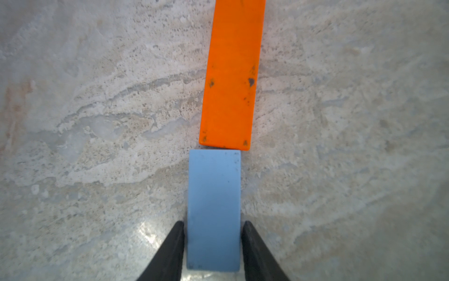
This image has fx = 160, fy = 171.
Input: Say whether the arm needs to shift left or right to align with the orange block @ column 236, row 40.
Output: right
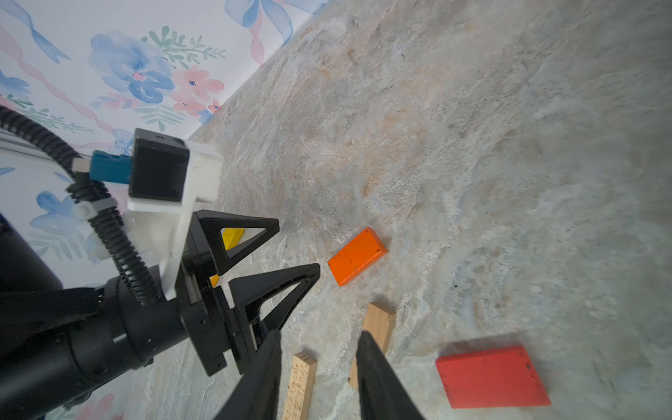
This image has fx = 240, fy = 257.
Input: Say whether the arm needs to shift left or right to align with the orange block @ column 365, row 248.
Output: right
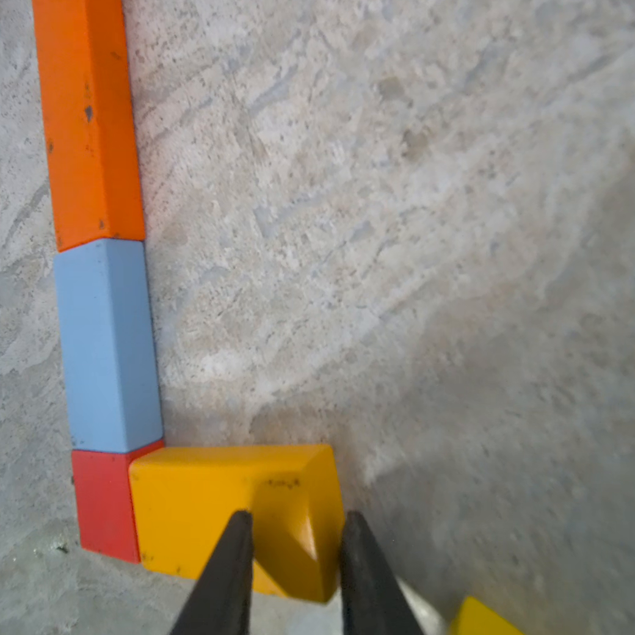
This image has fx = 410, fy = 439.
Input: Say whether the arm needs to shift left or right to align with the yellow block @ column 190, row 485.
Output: left
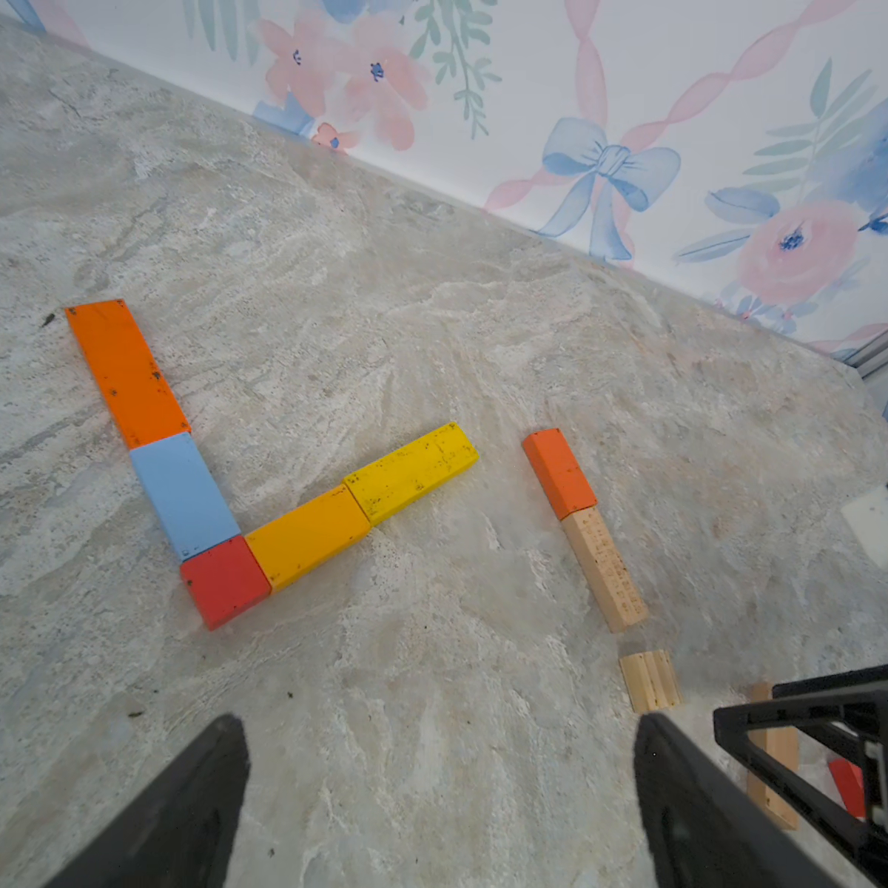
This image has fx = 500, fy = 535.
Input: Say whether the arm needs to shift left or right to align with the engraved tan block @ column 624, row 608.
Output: right
